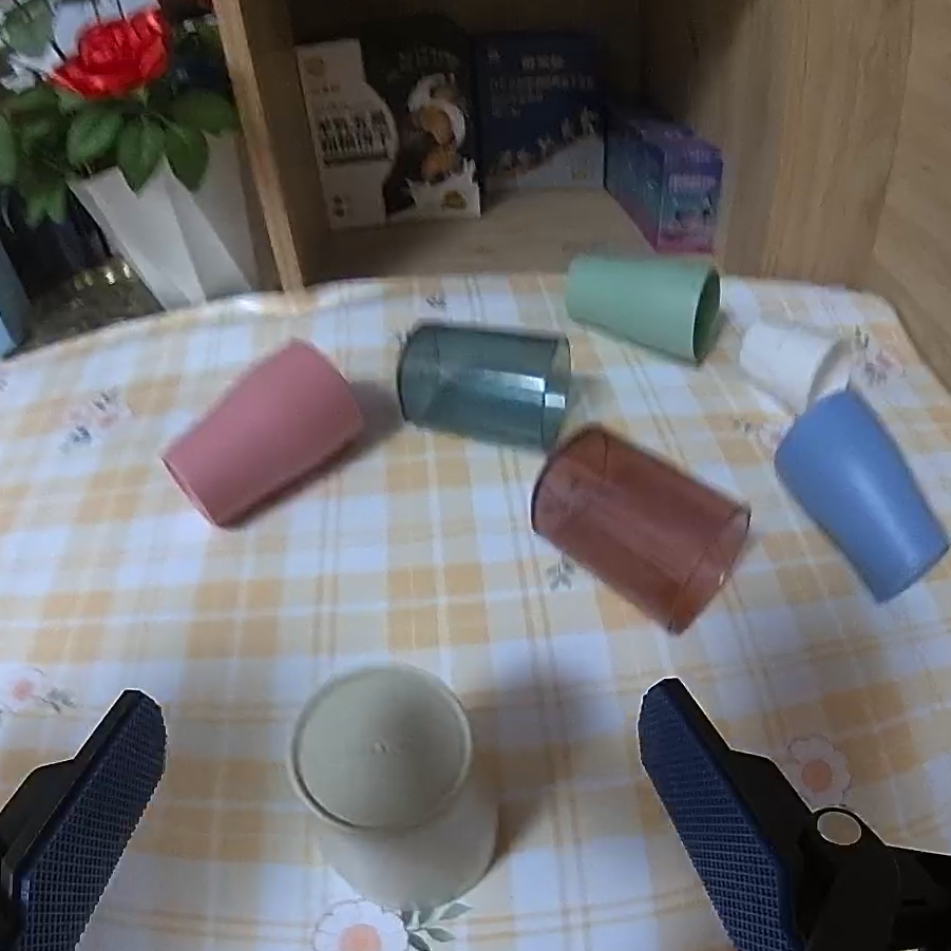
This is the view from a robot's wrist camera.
**Suppose the lens is sharp at the distance of the mint cup at (645, 306). Is the blue cup at (861, 493) blurry from being in front of the focus or behind the focus?
[A] in front of the focus
[B] behind the focus**
[A] in front of the focus

**In a NumPy image array indexed as img[row, col] with row 0 at the top, is the row index of the mint cup at (645, 306) smaller than that of the beige cup at (397, 802)?
[A] no
[B] yes**
[B] yes

**If the brown translucent cup at (640, 528) were pushed toward the left edge of the photo, would it get horizontally farther from the teal translucent cup at (483, 391)?
[A] no
[B] yes**
[A] no

**Within the frame, could more equal-width items be lined up side by side to the right of the blue cup at (861, 493) than to its left?
[A] no
[B] yes**
[A] no

**Moving at the same steady speed straight from the camera, which could the gripper reach last, the teal translucent cup at (483, 391) or the beige cup at (397, 802)?
[A] the beige cup
[B] the teal translucent cup**
[B] the teal translucent cup

**The pink cup at (265, 449) lands on which side, right or left, if the image is flipped top-to-bottom?
[A] left
[B] right**
[A] left

